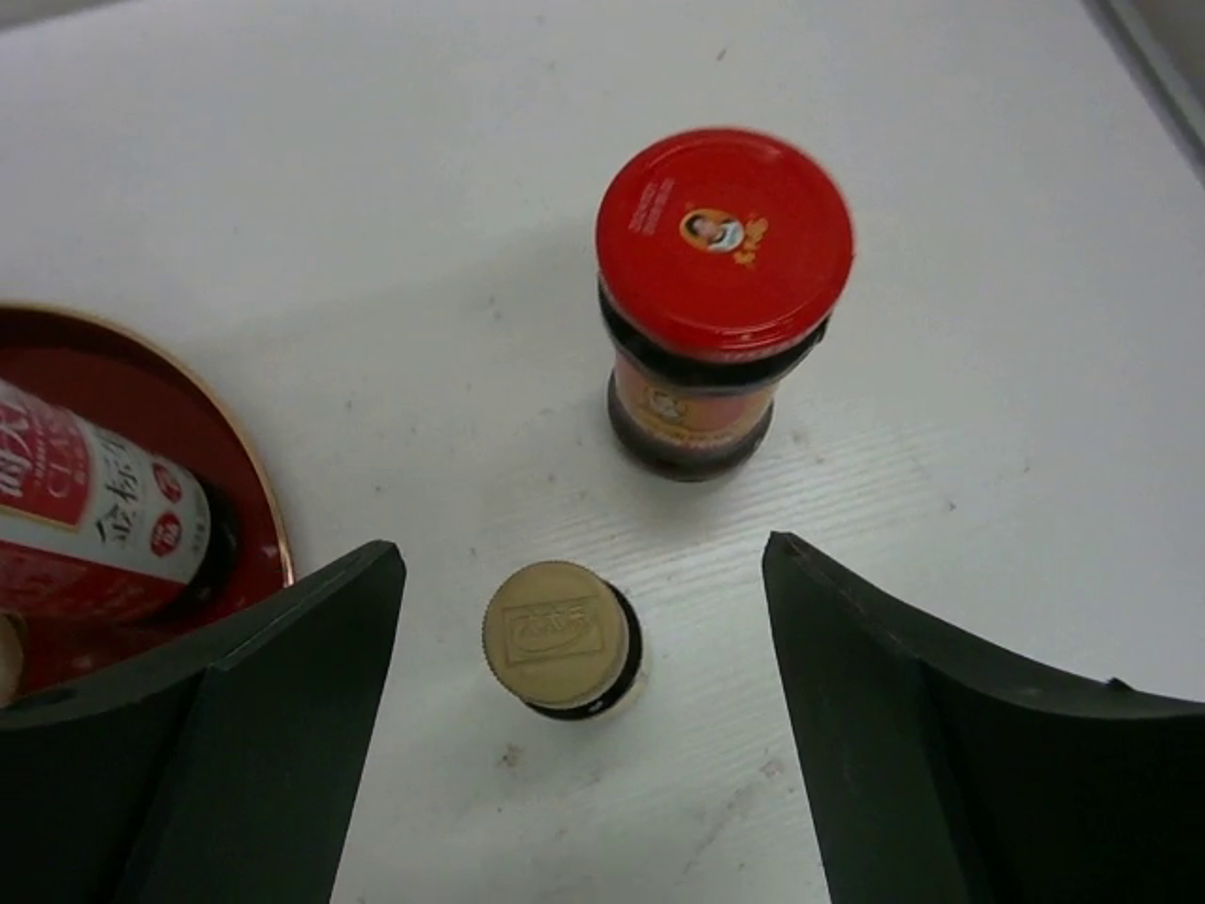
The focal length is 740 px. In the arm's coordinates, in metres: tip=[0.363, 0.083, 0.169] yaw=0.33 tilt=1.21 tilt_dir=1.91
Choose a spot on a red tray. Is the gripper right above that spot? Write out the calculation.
Red tray: at (72, 358)
Going straight down, the gripper lands at: (581, 554)
Gap right in the image ≈ -0.237 m
Gap up in the image ≈ 0.122 m
Image right, in the arm's axes = (cos(yaw), sin(yaw)) = (cos(0.33), sin(0.33)) = (0.946, 0.324)
Image up, in the arm's axes = (-sin(yaw), cos(yaw)) = (-0.324, 0.946)
Move = gap right × image right + gap up × image up = -0.237 × (0.946, 0.324) + 0.122 × (-0.324, 0.946) = (-0.264, 0.039) m
New position = tip + move = (0.363, 0.083) + (-0.264, 0.039) = (0.099, 0.122) m
Distance to move = √((-0.264)² + 0.039²) = 0.267 m
Lined up (within 0.02 m)? 0.267 ≥ 0.02, so no
